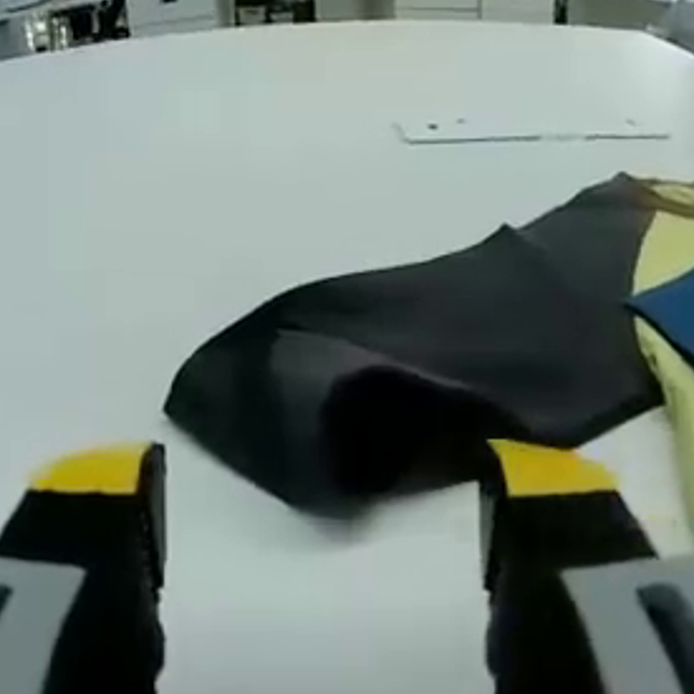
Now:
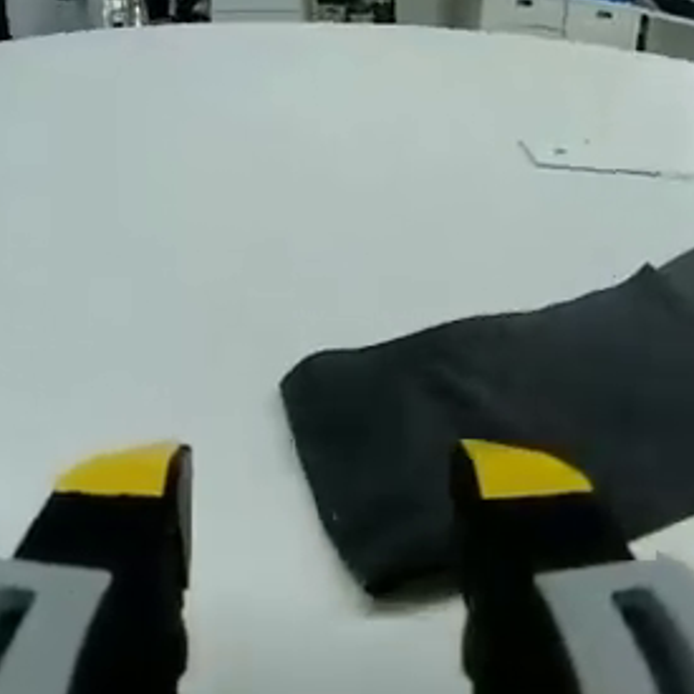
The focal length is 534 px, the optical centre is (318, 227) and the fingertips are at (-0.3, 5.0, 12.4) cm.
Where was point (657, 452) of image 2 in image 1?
[506, 400]
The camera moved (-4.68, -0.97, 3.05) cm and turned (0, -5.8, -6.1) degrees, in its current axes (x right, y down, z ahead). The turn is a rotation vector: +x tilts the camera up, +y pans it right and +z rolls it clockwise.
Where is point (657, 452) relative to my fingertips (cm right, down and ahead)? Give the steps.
Same point in image 1: (506, 400)
Lens distortion: too large to triangulate
Estimated depth ≈ 16.8 cm
Right of the camera ≈ 13.6 cm
Down from the camera ≈ 9.1 cm
Offset = (right, down, depth) − fingertips = (13.6, 9.1, 16.8) − (-0.3, 5.0, 12.4) = (13.9, 4.1, 4.4) cm
Is that point where the fingertips would close? no
